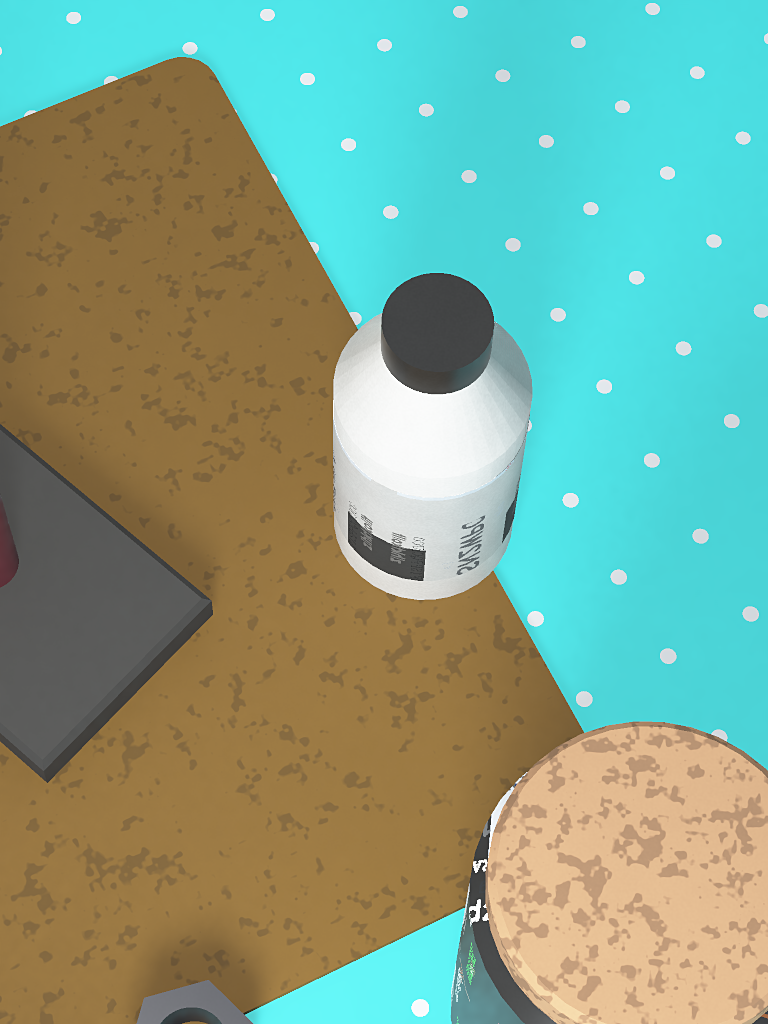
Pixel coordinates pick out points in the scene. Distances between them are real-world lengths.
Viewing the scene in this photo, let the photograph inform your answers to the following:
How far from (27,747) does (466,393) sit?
170mm

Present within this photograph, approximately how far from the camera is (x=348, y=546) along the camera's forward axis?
2.501ft

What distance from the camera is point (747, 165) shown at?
839 millimetres

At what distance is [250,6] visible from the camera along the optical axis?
2.827 feet

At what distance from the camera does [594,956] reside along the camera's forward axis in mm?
585

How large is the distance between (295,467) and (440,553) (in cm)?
7.2

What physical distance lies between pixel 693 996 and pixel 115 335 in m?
0.321

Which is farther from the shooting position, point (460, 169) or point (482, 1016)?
point (460, 169)

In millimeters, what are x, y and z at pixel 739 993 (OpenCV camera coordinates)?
(82, 112, 582)

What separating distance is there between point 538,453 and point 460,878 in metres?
0.142

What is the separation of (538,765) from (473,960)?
5.4cm

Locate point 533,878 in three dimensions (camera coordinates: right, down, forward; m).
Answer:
(0.035, 0.086, 0.592)

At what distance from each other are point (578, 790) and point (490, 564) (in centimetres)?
17.2

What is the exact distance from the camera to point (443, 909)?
28.67 inches

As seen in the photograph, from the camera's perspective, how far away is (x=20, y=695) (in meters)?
0.737

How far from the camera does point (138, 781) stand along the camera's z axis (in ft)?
2.437

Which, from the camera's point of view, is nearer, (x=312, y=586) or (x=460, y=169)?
(x=312, y=586)

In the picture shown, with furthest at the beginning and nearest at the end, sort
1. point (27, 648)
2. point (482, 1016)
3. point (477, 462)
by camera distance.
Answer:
1. point (27, 648)
2. point (477, 462)
3. point (482, 1016)

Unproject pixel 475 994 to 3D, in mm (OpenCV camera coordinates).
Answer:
(23, 122, 635)

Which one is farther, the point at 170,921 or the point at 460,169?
the point at 460,169

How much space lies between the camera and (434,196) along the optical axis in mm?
831

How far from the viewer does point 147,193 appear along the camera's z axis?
2.713 ft

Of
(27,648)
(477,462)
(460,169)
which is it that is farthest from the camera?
(460,169)
